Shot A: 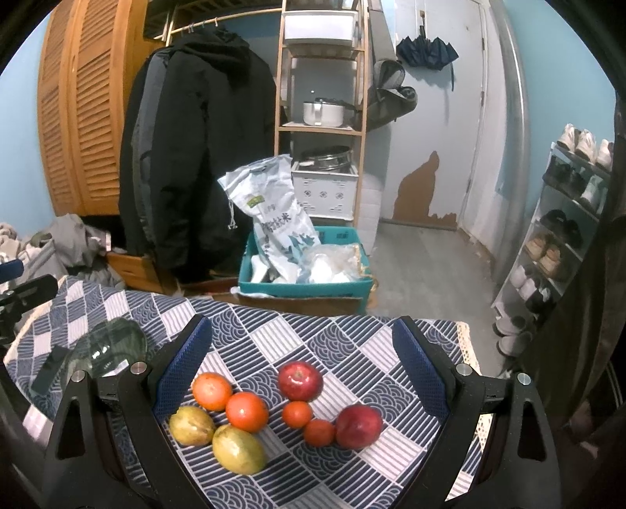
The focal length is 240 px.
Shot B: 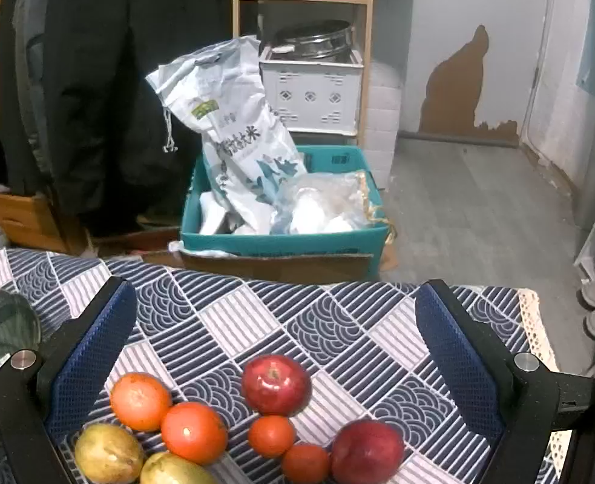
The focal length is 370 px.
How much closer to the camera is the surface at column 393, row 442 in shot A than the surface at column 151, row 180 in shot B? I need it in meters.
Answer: 0.461
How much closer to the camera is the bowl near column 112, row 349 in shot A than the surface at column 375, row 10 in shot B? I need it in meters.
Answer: 0.533
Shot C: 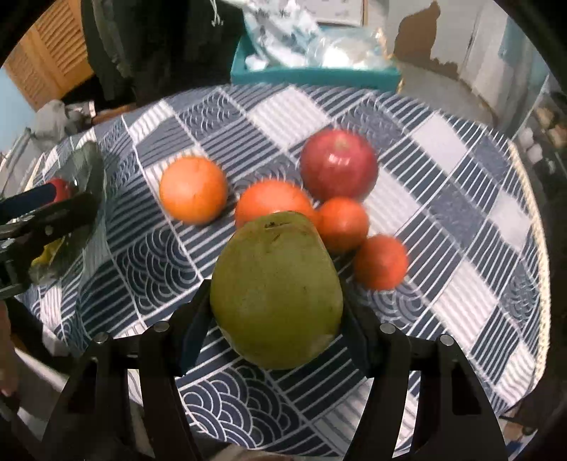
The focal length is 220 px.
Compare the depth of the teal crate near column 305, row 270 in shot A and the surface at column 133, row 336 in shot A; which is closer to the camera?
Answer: surface at column 133, row 336 in shot A
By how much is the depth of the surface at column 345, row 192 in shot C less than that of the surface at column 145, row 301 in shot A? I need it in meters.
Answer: 0.311
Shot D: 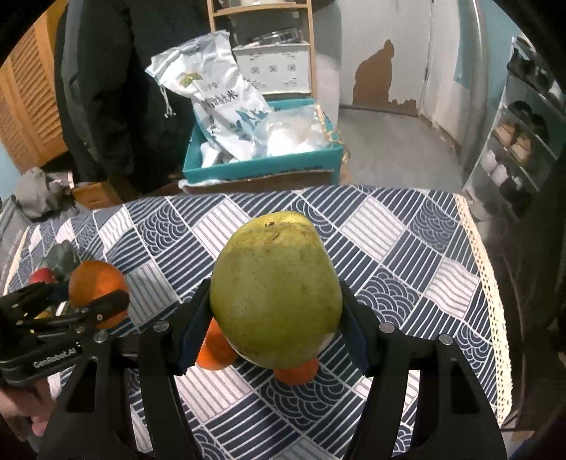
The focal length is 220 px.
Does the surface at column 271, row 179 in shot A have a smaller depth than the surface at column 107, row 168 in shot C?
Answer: nope
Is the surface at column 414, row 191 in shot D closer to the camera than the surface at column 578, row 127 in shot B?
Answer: yep
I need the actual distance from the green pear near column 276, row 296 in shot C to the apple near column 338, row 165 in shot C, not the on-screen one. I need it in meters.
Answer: 0.123
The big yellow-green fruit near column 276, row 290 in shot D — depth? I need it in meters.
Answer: 0.078
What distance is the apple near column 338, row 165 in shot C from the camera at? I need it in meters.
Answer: 0.161
